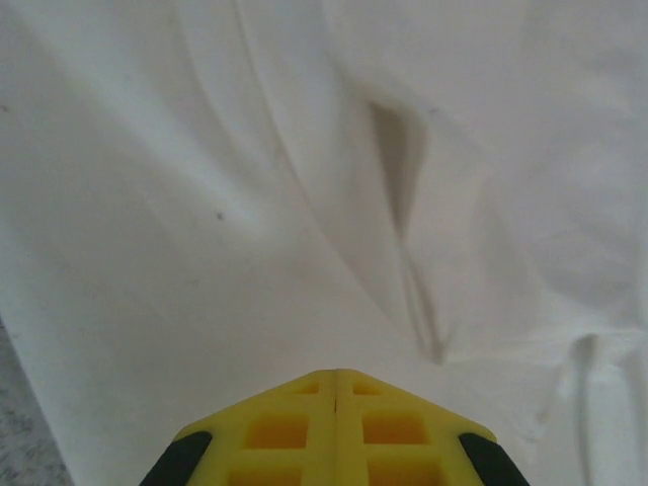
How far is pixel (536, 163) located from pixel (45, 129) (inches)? 7.1
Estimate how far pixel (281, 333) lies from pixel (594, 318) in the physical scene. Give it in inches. 6.0
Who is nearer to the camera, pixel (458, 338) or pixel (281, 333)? pixel (281, 333)
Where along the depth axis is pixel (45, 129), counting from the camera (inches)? 4.0
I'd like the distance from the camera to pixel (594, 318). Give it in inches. 7.3
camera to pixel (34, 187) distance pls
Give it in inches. 4.0
